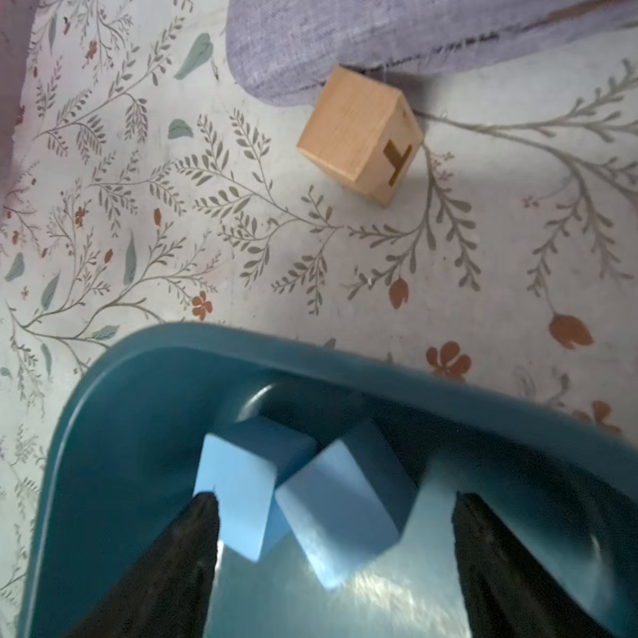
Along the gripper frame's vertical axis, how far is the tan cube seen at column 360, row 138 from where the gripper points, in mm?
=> Go 83 millimetres up.
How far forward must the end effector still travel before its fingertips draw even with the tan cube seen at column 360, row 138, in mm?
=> About 68 millimetres along the axis.
